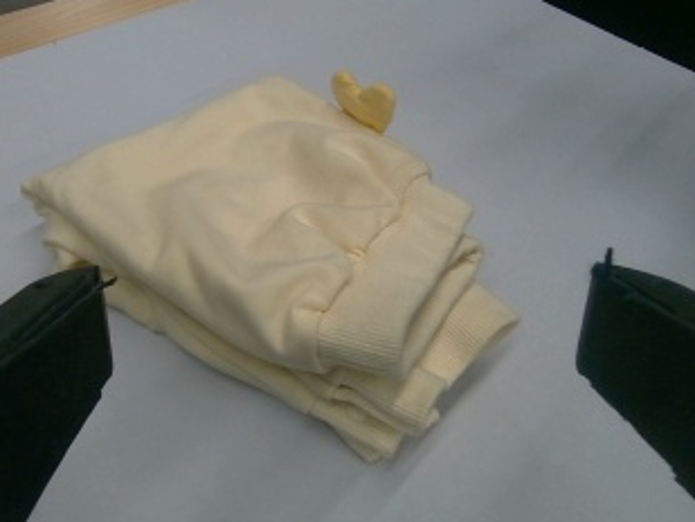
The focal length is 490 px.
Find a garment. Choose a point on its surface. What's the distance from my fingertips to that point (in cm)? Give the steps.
Where the fingertips would meet: at (334, 284), depth ≈ 11.4 cm
Garment: at (271, 223), depth ≈ 21.3 cm
Forward = object depth - fingertip depth = 21.3 - 11.4 = 9.9 cm
Right of the fingertips ≈ -1.9 cm
Down from the fingertips ≈ -2.0 cm
Straight-line distance = √(forward² + right² + down²) = √(9.9² + (-1.9)² + (-2.0)²) = 10.3 cm
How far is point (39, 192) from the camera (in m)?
0.224
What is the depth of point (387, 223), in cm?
20.0
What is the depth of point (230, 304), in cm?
17.2
